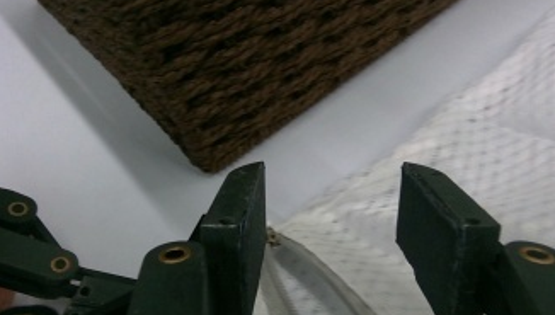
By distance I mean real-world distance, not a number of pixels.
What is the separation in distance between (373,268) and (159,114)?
0.119 meters

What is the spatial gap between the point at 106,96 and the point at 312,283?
169 millimetres

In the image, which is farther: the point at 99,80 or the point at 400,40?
the point at 99,80

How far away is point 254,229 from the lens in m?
0.083

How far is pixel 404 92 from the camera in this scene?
19.1 centimetres

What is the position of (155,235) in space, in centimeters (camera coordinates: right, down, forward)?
(-5.4, 3.5, 16.6)

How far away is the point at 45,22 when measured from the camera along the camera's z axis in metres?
0.291

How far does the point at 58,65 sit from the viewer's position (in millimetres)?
256

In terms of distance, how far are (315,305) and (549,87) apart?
15.6 centimetres

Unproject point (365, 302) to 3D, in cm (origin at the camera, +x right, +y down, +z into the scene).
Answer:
(3.2, 5.3, 13.0)

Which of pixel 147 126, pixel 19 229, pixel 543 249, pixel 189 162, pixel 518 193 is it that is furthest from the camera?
pixel 147 126

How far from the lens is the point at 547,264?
6.0 centimetres

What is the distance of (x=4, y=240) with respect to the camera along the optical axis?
4.40 inches

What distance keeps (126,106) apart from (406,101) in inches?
6.16

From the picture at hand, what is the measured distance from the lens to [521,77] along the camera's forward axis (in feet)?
0.596

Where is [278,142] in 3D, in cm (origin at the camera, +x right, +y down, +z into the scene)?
(0.1, -0.8, 18.6)

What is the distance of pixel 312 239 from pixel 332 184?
28 millimetres

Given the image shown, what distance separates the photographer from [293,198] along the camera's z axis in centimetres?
16.5

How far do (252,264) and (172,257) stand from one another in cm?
1.8

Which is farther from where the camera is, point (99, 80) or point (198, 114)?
point (99, 80)

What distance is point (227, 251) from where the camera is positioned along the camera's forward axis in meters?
0.071

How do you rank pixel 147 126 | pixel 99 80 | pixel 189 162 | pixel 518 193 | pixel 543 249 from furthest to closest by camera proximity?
pixel 99 80 → pixel 147 126 → pixel 189 162 → pixel 518 193 → pixel 543 249

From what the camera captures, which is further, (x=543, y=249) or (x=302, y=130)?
(x=302, y=130)
